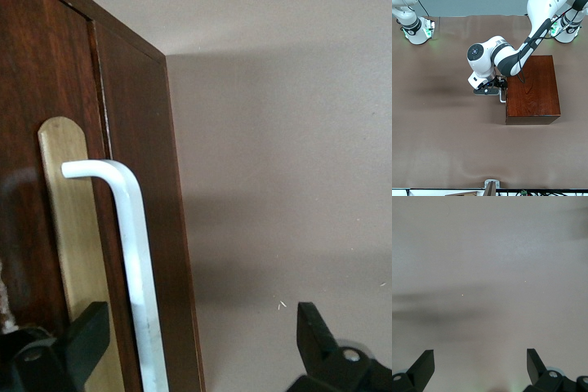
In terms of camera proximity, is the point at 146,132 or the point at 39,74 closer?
the point at 39,74

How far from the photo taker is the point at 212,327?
311mm

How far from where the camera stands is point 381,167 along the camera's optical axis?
0.804ft

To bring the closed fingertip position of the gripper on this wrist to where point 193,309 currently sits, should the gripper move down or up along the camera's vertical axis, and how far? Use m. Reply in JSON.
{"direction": "down", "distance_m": 0.049}

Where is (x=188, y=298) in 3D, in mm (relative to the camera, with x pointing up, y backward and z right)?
(-98, -304, -6)

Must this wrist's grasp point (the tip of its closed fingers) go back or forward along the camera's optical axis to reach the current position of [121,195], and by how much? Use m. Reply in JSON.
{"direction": "back", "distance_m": 0.020}

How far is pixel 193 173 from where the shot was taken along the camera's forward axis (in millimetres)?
297

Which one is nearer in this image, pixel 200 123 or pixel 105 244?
pixel 105 244

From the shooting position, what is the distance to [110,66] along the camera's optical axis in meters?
0.200

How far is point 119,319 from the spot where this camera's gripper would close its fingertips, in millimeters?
46

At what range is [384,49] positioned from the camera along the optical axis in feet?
0.767

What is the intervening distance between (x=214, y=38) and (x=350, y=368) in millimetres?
264

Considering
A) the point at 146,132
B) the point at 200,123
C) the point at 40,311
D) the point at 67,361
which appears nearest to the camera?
the point at 67,361

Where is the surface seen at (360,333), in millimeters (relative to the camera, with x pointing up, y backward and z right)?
(-123, -267, 146)

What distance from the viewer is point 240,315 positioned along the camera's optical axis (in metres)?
0.301

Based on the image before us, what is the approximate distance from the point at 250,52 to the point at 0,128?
0.208m

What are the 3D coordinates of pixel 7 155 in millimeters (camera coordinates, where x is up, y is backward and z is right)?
(16, -129, -73)

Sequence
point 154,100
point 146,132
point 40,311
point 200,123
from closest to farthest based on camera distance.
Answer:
point 40,311
point 146,132
point 154,100
point 200,123

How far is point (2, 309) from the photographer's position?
0.122 m

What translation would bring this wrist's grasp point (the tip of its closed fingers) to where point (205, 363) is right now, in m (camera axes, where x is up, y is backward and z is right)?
(-0.106, -0.155, 0.005)

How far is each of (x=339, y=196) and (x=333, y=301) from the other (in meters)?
0.095

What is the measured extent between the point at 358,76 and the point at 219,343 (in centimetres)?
27.4

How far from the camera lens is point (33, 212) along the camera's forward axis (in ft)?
0.453

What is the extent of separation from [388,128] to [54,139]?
238mm

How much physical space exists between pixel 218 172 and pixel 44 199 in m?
0.171

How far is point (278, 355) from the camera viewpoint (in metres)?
0.293

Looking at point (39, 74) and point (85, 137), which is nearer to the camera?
point (39, 74)
